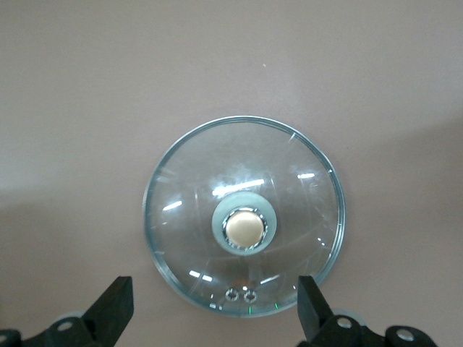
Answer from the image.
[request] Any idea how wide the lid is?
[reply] 240 mm
